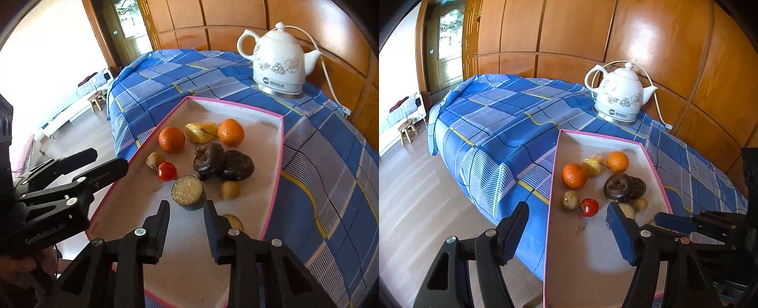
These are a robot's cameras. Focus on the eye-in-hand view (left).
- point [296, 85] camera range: 9.3 in.
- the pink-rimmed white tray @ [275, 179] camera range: 5.6 in.
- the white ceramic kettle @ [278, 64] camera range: 8.5 in.
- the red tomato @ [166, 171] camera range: 7.2 in.
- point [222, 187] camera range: 6.3 in.
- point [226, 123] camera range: 7.5 in.
